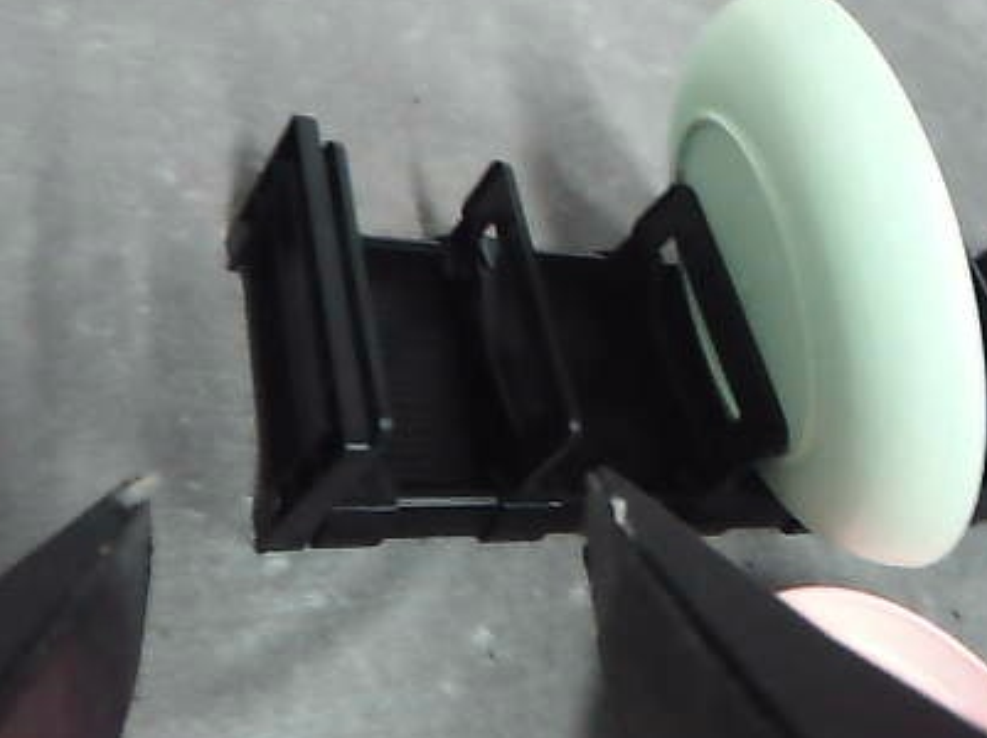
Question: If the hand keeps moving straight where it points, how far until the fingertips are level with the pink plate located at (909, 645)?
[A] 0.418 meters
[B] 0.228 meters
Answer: [B] 0.228 meters

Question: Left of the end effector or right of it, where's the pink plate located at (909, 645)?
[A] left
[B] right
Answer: [B] right

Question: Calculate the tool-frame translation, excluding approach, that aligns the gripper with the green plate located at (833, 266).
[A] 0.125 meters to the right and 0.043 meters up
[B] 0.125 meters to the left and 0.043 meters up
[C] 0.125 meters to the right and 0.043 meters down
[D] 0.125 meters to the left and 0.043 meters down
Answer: [C] 0.125 meters to the right and 0.043 meters down

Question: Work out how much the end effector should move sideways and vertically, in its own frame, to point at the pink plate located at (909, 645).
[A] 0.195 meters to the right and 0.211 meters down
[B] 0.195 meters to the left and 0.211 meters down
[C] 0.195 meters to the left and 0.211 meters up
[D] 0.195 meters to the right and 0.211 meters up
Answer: [A] 0.195 meters to the right and 0.211 meters down

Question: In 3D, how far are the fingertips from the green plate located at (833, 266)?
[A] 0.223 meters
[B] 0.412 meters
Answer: [A] 0.223 meters

